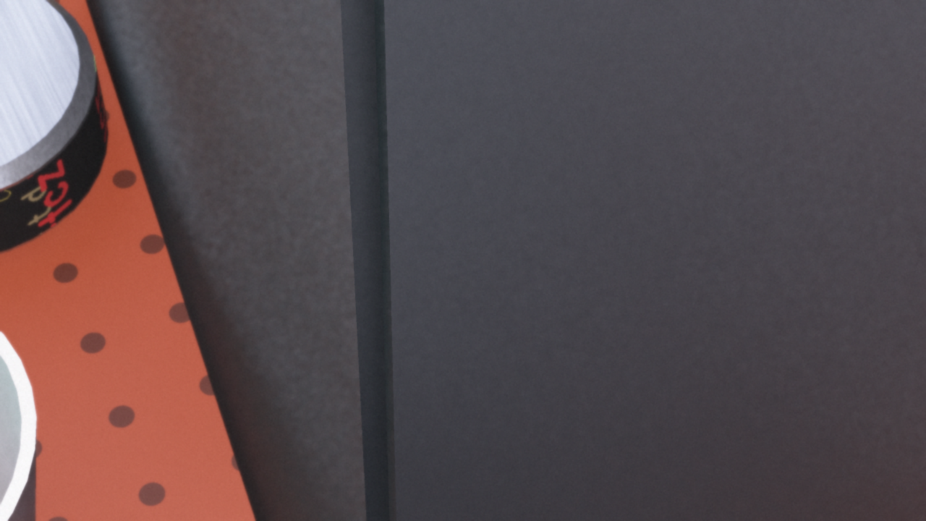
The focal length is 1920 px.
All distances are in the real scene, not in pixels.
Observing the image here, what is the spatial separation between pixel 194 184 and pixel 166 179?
74mm

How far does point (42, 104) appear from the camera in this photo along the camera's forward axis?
0.530 metres

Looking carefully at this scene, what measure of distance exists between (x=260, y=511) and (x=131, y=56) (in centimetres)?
11.7

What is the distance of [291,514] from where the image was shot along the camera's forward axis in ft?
1.290

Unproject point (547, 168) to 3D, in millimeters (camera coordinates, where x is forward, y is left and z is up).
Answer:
(220, -10, 10)

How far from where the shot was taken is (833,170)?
9.51 inches

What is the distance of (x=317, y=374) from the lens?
289mm

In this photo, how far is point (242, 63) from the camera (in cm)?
27.6

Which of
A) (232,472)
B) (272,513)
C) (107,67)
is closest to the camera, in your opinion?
(272,513)

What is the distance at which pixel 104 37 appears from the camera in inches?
22.01

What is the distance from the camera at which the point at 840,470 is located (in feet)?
1.036

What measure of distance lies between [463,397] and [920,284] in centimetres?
6.9

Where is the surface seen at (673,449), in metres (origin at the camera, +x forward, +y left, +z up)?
(0.288, -0.032, -0.028)

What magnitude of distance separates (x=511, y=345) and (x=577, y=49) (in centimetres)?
5.5

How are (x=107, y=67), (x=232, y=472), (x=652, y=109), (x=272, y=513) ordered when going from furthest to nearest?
(x=107, y=67)
(x=232, y=472)
(x=272, y=513)
(x=652, y=109)

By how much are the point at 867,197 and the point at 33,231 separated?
0.337 meters

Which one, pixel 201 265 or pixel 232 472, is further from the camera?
pixel 232 472

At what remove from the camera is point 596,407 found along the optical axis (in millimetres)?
270

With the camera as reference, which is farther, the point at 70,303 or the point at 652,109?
the point at 70,303

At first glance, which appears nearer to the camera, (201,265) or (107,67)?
(201,265)

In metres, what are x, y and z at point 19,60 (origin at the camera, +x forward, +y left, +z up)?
(0.539, 0.124, 0.056)

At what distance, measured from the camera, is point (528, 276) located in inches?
9.32

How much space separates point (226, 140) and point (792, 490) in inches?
4.35
